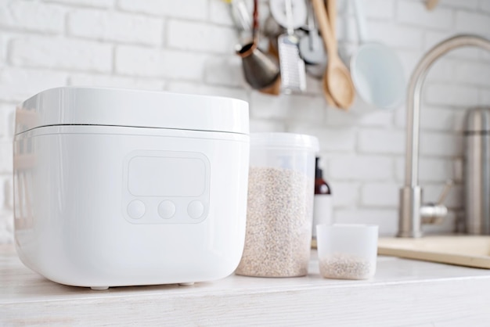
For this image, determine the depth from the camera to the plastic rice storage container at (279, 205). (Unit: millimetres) 1180
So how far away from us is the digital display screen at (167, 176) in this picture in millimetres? 1019
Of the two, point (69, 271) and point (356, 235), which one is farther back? point (356, 235)
